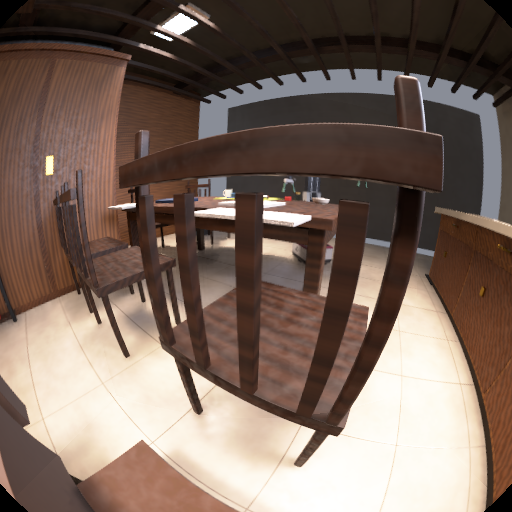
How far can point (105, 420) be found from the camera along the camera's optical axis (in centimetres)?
53.6

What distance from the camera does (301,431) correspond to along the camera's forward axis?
2.044ft

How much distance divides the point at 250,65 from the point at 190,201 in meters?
3.463

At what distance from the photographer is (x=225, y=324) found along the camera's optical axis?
2.032ft

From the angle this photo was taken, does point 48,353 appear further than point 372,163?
Yes

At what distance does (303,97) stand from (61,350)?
5.689m

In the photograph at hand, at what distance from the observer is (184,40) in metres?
1.402

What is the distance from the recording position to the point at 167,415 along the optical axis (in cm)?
66.0

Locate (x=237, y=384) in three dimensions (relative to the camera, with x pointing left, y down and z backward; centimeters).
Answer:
(4.2, 29.0, -40.3)

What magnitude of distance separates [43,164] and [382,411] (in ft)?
9.820

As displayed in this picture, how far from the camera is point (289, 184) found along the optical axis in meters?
4.564

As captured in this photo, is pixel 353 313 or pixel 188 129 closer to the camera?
pixel 353 313

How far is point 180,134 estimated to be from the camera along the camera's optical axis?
11.436ft

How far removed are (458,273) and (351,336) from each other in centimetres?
158.6

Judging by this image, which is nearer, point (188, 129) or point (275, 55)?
point (275, 55)

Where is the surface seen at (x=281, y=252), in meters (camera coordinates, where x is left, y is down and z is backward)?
(-0.360, -0.049, -2.898)

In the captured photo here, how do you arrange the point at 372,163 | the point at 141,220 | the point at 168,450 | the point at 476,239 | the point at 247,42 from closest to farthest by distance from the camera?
the point at 372,163 → the point at 141,220 → the point at 168,450 → the point at 476,239 → the point at 247,42

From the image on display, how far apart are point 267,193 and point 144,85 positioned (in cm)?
370.9

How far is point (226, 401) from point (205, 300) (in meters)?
0.956

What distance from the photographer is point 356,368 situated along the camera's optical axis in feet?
0.767

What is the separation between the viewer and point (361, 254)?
0.591 feet

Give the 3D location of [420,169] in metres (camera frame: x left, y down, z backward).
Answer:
(-0.133, -0.070, -0.119)

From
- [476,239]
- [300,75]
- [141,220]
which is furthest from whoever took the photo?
[300,75]
